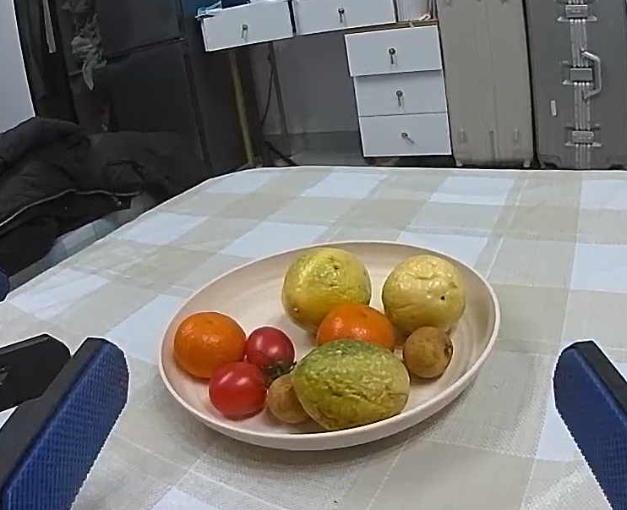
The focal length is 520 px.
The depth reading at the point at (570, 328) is 31.1 cm.
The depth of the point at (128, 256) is 54.8 cm.
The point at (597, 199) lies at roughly 48.5 cm from the camera.
